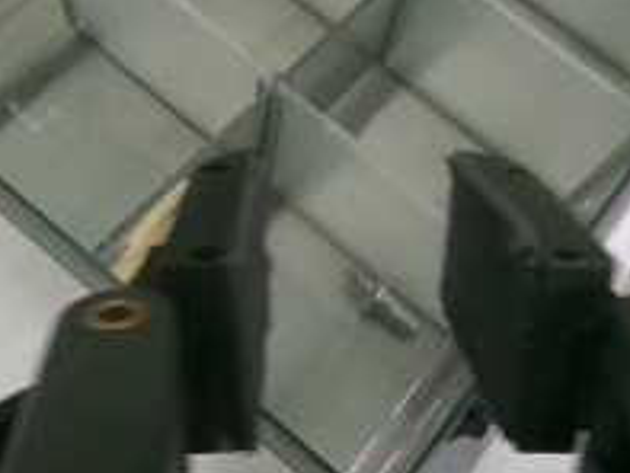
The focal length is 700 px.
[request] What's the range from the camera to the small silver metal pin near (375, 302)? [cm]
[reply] About 16.5 centimetres.
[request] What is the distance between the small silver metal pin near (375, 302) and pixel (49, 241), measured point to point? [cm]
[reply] roughly 7.5 centimetres
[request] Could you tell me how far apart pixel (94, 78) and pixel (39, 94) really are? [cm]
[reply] It comes to 1.4 centimetres.
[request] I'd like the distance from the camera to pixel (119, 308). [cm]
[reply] 7.7 centimetres, roughly.
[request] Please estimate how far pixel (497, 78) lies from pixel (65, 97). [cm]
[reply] Roughly 10.5 centimetres.
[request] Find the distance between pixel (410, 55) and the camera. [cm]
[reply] About 18.0 centimetres from the camera.
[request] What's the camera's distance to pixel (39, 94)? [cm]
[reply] I'd say 17.3 centimetres.
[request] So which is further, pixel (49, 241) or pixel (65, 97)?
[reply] My answer is pixel (65, 97).
